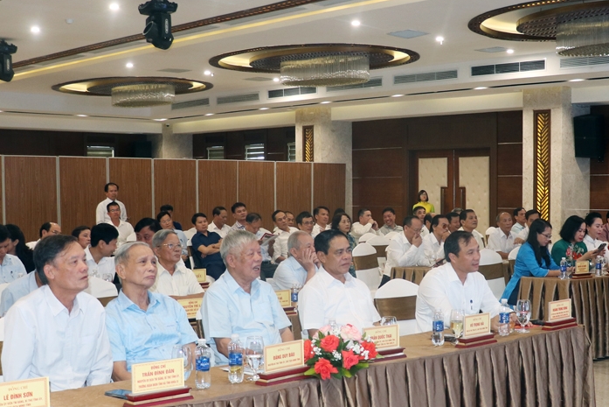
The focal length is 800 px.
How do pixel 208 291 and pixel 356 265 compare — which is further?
pixel 356 265

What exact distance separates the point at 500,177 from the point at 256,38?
653 cm

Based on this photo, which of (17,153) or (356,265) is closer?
(356,265)

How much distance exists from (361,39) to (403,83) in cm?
283

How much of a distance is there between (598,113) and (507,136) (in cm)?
170

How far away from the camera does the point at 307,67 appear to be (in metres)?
10.3

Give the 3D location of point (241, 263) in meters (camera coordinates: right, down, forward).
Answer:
(-0.30, 0.29, 3.85)

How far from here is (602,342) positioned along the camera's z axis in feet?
22.7

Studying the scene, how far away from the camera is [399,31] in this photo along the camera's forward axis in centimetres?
911

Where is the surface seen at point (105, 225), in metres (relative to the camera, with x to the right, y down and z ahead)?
(-1.41, 0.16, 5.79)

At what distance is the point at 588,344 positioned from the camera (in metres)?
4.22

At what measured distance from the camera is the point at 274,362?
9.97ft

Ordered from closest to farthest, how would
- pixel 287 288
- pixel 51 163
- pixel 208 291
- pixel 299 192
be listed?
pixel 208 291, pixel 287 288, pixel 51 163, pixel 299 192

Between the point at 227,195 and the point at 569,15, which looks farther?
the point at 227,195

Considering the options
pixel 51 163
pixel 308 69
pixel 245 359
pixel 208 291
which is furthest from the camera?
pixel 51 163

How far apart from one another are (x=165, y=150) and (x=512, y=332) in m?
15.4

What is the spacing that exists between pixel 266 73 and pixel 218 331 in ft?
29.0

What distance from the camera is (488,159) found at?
14613 mm

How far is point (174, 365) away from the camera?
280 centimetres

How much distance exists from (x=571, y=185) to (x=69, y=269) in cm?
1088

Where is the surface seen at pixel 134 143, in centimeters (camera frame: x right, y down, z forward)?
(-395, -140, 1906)

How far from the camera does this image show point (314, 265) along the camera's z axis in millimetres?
5646

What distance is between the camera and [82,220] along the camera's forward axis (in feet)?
44.2
